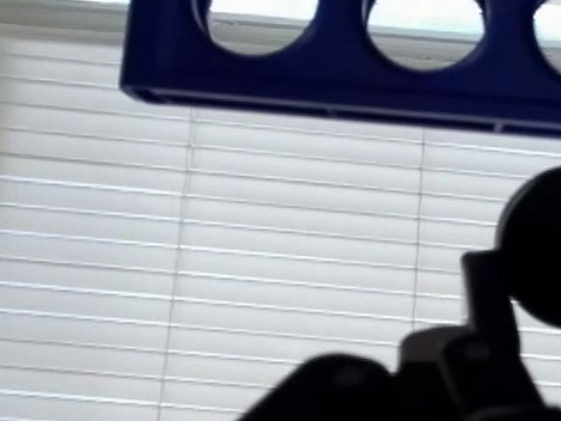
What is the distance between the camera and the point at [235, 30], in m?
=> About 0.739 m
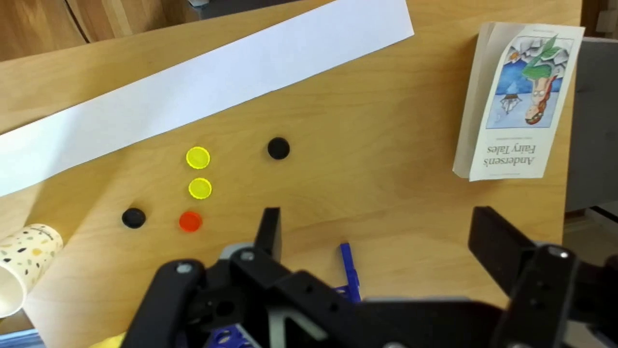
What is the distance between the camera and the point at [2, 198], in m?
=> About 0.509 m
